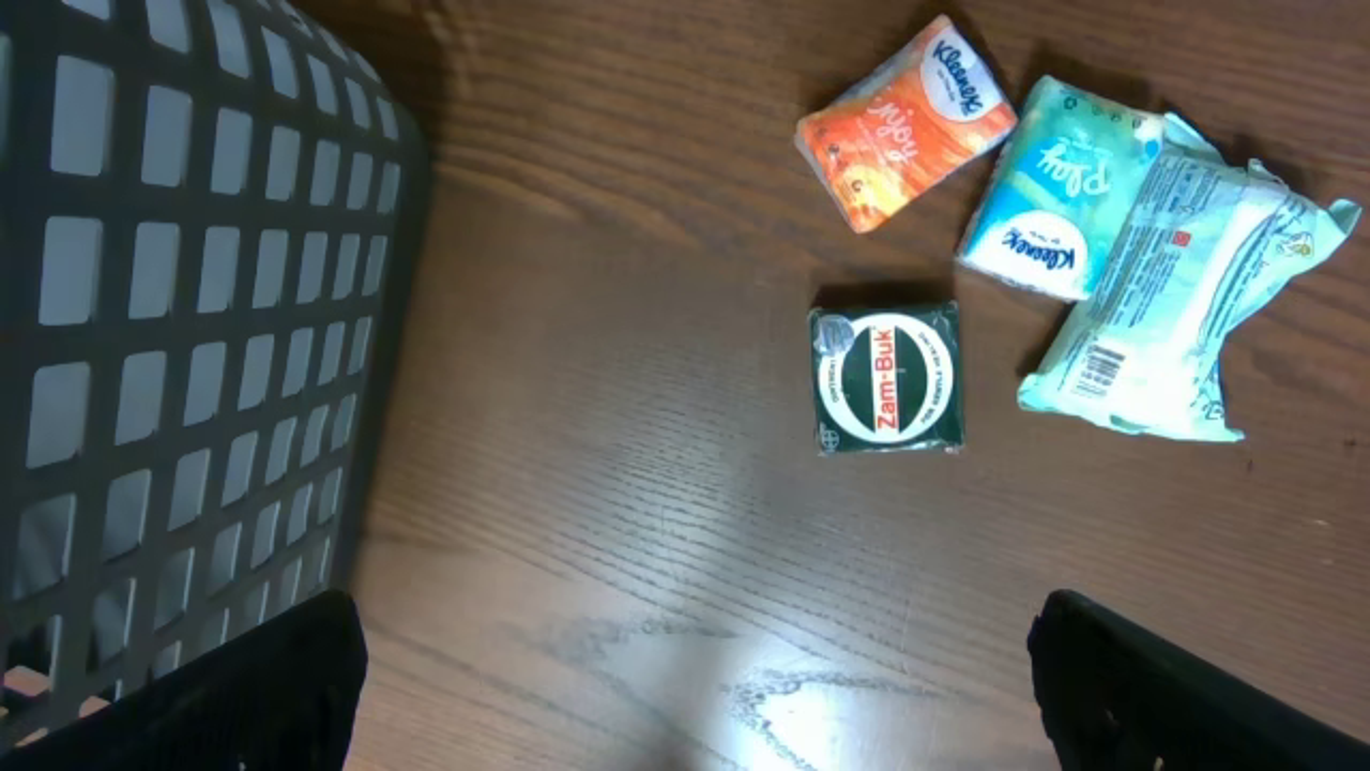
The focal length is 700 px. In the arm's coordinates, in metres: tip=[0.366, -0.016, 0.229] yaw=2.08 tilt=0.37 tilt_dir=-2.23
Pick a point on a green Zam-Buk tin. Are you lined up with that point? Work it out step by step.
Green Zam-Buk tin: pixel (887, 352)
Spot straight below the gripper: (765, 397)
Offset right in the image ≈ 0.051 m
Offset up in the image ≈ 0.024 m
Image right, in the arm's axes = (cos(yaw), sin(yaw)) = (cos(2.08), sin(2.08)) = (-0.487, 0.873)
Image up, in the arm's axes = (-sin(yaw), cos(yaw)) = (-0.873, -0.487)
Move = offset right × image right + offset up × image up = 0.051 × (-0.487, 0.873) + 0.024 × (-0.873, -0.487) = (-0.046, 0.033) m
Target = tip + move = (0.366, -0.016) + (-0.046, 0.033) = (0.320, 0.017) m
Length of the move = √((-0.046)² + 0.033²) = 0.057 m
Lined up (within 0.02 m)? 0.057 ≥ 0.02, so no
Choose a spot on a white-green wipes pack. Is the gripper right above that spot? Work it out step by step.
White-green wipes pack: pixel (1225, 234)
Spot straight below the gripper: (765, 397)
Offset right in the image ≈ 0.169 m
Offset up in the image ≈ 0.071 m
Image right, in the arm's axes = (cos(yaw), sin(yaw)) = (cos(2.08), sin(2.08)) = (-0.487, 0.873)
Image up, in the arm's axes = (-sin(yaw), cos(yaw)) = (-0.873, -0.487)
Move = offset right × image right + offset up × image up = 0.169 × (-0.487, 0.873) + 0.071 × (-0.873, -0.487) = (-0.144, 0.113) m
Target = tip + move = (0.366, -0.016) + (-0.144, 0.113) = (0.222, 0.097) m
Length of the move = √((-0.144)² + 0.113²) = 0.183 m
Lined up (within 0.02 m)? 0.183 ≥ 0.02, so no
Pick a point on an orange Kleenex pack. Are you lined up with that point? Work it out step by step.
Orange Kleenex pack: pixel (925, 116)
Spot straight below the gripper: (765, 397)
Offset right in the image ≈ 0.062 m
Offset up in the image ≈ 0.117 m
Image right, in the arm's axes = (cos(yaw), sin(yaw)) = (cos(2.08), sin(2.08)) = (-0.487, 0.873)
Image up, in the arm's axes = (-sin(yaw), cos(yaw)) = (-0.873, -0.487)
Move = offset right × image right + offset up × image up = 0.062 × (-0.487, 0.873) + 0.117 × (-0.873, -0.487) = (-0.132, -0.003) m
Target = tip + move = (0.366, -0.016) + (-0.132, -0.003) = (0.234, -0.019) m
Length of the move = √((-0.132)² + (-0.003)²) = 0.132 m
Lined up (within 0.02 m)? 0.132 ≥ 0.02, so no
